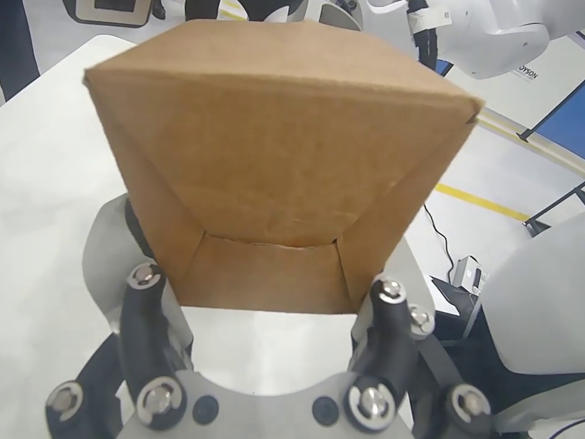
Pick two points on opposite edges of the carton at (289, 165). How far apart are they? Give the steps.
True size ≈ 7.7 cm
Edge pixels: (115, 156), (441, 174)
Size in pixels = sqrt((441 - 115)^2 + (174 - 156)^2) = 326 px
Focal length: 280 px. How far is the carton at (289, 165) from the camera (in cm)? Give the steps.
Depth = focal length * true size / size in pixels = 280 * 7.7 / 326 = 6.6 cm
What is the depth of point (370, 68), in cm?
6.2
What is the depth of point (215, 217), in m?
0.080
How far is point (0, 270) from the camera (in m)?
0.252
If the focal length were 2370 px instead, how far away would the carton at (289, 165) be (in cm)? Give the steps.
Depth = focal length * true size / size in pixels = 2370 * 7.7 / 326 = 56.0 cm
